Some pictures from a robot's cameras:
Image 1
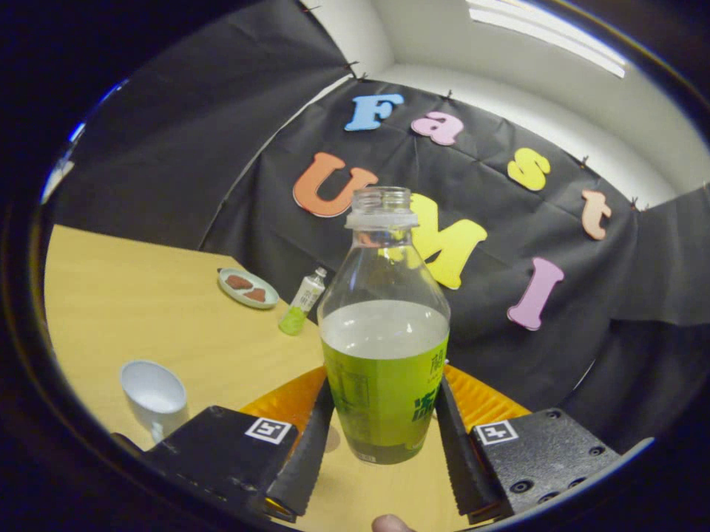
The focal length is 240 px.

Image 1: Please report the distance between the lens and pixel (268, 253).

It's about 35.0 inches away.

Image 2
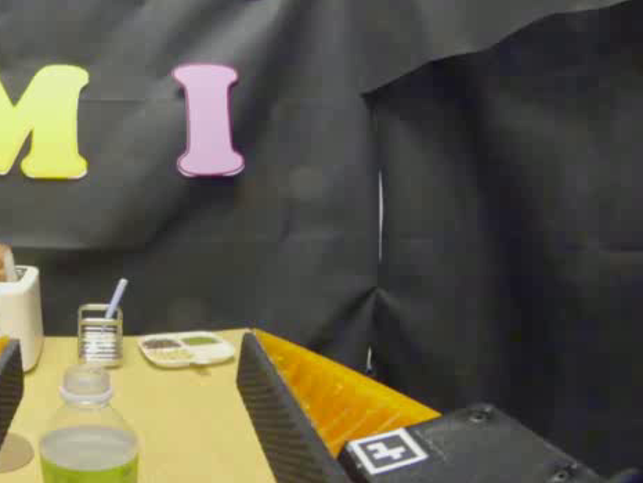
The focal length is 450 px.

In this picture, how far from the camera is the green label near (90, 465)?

Roughly 8.1 inches from the viewpoint.

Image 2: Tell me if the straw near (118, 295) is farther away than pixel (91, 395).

yes

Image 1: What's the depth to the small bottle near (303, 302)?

The small bottle near (303, 302) sits about 22.9 inches away.

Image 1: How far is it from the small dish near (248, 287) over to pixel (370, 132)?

Just about 34.9 inches.

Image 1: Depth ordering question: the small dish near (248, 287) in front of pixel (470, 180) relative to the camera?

yes

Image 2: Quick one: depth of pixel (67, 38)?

Approximately 29.8 inches.

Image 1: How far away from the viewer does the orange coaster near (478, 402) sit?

The orange coaster near (478, 402) sits about 3.2 inches away.

